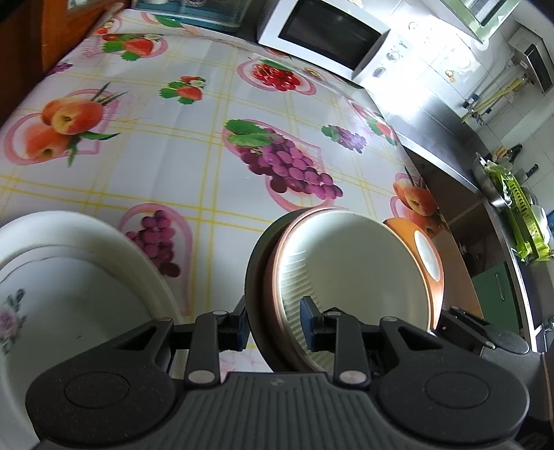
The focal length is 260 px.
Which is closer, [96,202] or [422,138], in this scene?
[96,202]

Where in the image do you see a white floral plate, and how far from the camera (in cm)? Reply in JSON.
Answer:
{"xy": [69, 277], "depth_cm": 15.7}

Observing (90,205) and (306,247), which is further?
(90,205)

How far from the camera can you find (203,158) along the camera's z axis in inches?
11.51

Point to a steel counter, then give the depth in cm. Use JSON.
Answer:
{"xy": [450, 138], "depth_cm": 108.9}

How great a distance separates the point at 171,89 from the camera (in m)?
0.33

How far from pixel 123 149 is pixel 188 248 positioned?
15.3 cm

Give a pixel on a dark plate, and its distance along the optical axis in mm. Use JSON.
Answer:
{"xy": [255, 277], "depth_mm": 122}

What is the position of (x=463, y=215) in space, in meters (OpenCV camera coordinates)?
(0.969, -0.128, 1.084)

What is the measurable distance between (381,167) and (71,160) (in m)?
0.52

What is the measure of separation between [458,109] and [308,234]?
1570mm

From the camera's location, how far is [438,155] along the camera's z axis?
0.78 m

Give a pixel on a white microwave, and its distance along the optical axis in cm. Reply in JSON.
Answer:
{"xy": [329, 38], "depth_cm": 56.8}

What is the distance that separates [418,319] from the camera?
5.65 inches

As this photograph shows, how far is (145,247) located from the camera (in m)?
0.22

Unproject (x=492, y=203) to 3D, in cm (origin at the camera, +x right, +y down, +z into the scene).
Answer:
(102.2, -17.5, 89.5)

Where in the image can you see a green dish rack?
(519, 215)

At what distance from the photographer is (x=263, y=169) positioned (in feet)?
1.06

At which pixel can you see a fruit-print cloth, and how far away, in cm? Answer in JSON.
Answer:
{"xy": [194, 138], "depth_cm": 30.2}

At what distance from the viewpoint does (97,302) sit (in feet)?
0.54

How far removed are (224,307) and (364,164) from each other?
0.37 meters

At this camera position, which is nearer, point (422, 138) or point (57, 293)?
point (57, 293)

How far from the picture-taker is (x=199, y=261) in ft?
0.76
